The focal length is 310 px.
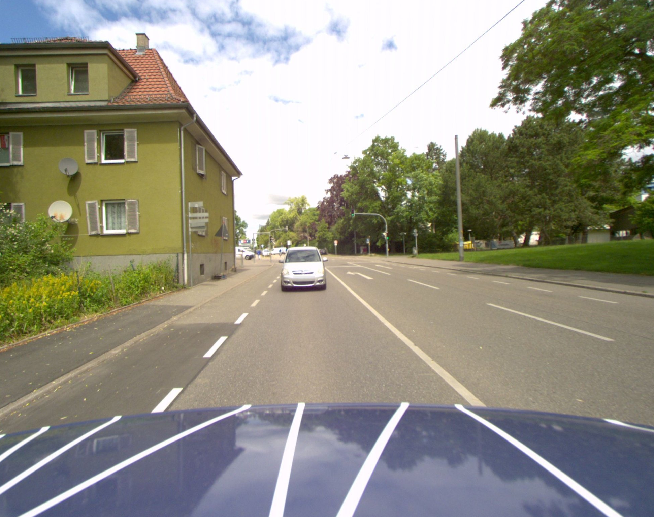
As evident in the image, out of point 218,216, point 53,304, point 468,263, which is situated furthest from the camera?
point 468,263

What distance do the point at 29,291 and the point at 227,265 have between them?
12548 millimetres

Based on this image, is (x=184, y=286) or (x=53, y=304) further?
(x=184, y=286)

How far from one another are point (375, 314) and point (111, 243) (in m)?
10.2

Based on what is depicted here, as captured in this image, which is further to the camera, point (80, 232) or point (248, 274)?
point (248, 274)

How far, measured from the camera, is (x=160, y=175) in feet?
36.7

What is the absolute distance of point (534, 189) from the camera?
36.8 metres

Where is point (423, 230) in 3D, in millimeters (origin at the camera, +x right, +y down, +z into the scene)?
(14245, -4213, 47734)

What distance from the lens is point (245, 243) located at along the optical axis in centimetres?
5480

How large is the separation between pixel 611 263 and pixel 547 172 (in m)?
23.9

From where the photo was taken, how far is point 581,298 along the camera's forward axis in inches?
378

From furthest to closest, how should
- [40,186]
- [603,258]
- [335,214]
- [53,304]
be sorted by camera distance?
[335,214]
[603,258]
[40,186]
[53,304]

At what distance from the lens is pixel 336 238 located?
6289 cm

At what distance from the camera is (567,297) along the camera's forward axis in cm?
985

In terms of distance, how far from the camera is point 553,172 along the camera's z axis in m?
34.7

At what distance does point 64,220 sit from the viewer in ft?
34.6

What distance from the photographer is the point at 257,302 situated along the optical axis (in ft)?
31.4

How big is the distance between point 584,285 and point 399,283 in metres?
6.25

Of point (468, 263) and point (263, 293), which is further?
point (468, 263)

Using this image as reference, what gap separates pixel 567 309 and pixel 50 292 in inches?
488

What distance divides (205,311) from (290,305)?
2396mm

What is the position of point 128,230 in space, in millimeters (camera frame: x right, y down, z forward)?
(-7626, -1048, 11054)

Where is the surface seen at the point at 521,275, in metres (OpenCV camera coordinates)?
(9.08, 0.79, 15.37)
